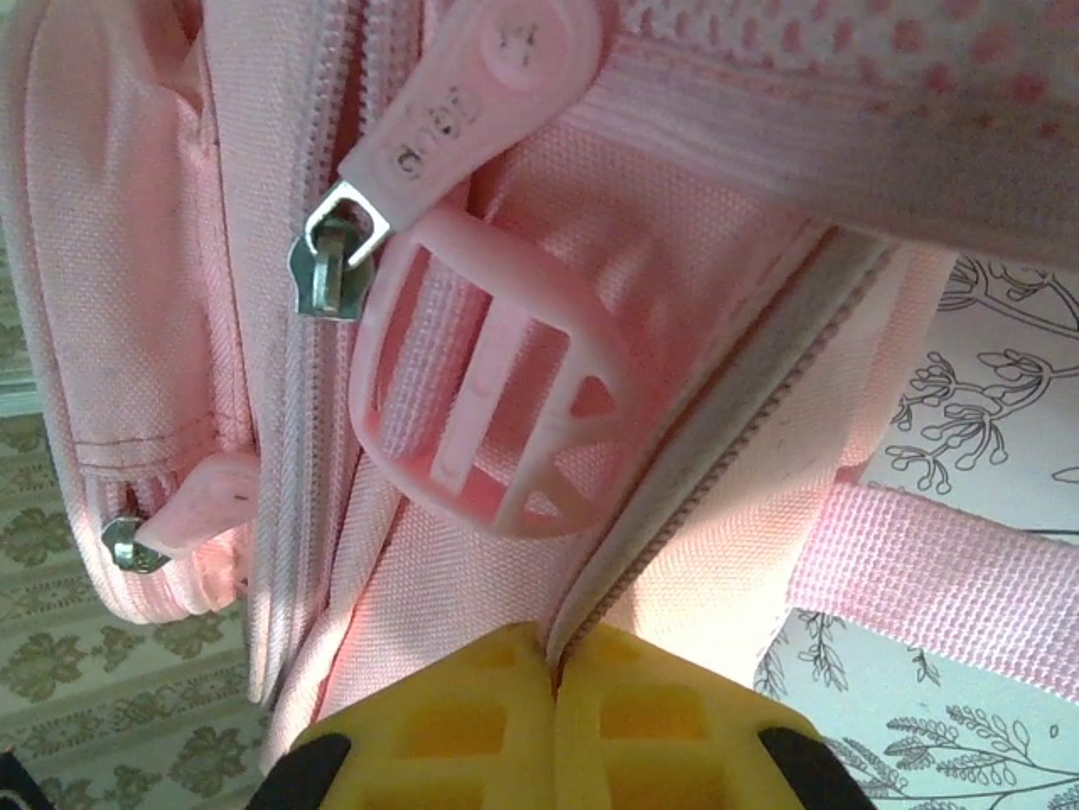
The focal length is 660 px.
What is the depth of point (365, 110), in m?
0.080
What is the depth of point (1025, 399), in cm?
12.9
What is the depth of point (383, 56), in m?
0.076
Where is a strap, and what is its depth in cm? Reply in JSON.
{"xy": [953, 583], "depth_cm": 12.1}
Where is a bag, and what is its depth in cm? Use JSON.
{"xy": [646, 304], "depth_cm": 7.9}
